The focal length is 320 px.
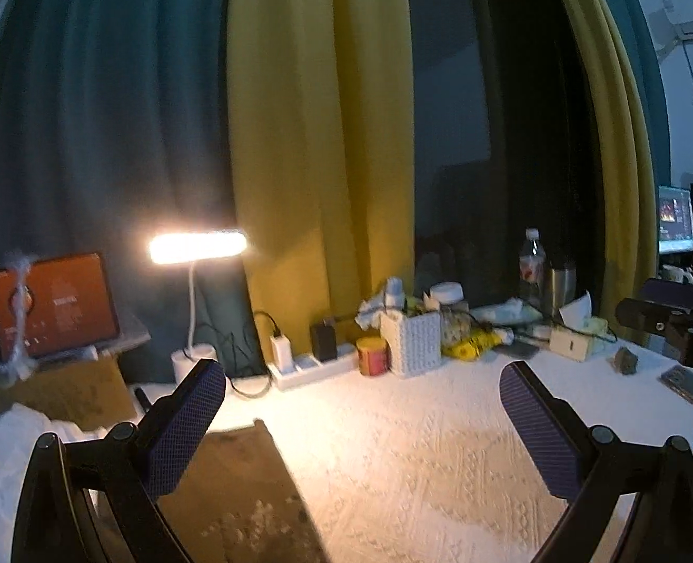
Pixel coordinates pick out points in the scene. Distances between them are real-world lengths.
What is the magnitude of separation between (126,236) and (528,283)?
2.781 feet

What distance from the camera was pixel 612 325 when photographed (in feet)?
2.176

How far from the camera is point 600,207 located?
68.5cm

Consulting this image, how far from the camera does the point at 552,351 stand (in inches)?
21.39

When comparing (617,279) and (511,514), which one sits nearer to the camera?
(511,514)

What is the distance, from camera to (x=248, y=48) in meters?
0.428

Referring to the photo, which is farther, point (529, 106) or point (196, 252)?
point (529, 106)

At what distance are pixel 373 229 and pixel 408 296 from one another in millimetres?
148

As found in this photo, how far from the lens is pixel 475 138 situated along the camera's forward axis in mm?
994

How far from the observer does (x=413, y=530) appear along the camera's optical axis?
0.847 feet

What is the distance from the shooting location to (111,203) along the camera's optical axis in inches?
16.91

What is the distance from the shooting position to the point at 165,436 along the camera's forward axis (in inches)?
2.73

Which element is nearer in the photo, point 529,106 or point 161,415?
point 161,415

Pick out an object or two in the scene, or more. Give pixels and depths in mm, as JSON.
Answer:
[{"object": "garment", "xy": [245, 516], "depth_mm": 265}]

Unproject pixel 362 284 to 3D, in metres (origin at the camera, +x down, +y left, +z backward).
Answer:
(0.005, -0.033, -0.667)

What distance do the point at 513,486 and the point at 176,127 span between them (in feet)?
2.256

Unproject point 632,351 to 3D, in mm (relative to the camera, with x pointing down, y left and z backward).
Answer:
(151, -580, -456)

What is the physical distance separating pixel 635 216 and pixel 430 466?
2.553ft
